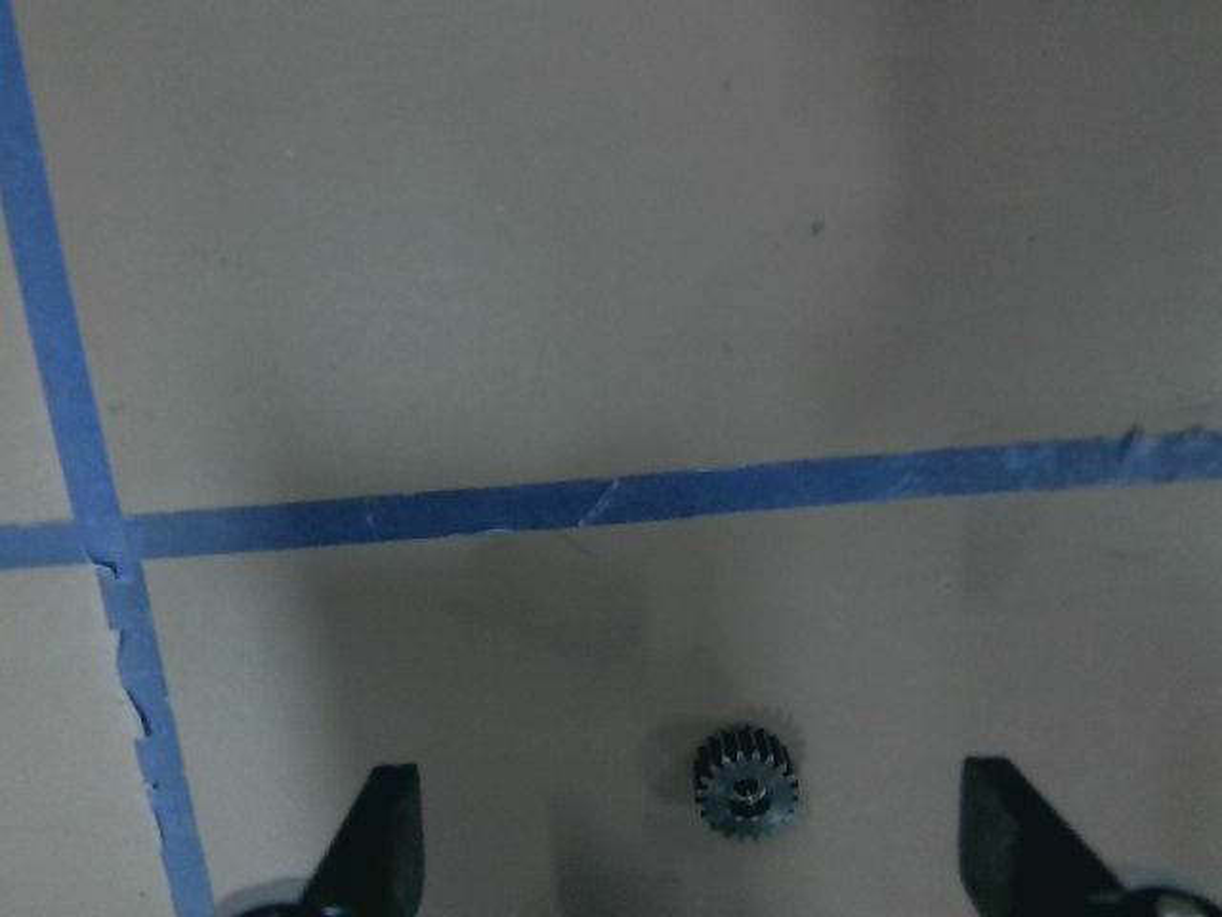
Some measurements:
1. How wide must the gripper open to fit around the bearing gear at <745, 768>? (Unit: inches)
Close to 0.8 inches.
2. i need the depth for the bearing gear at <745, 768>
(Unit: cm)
18.6 centimetres, roughly.
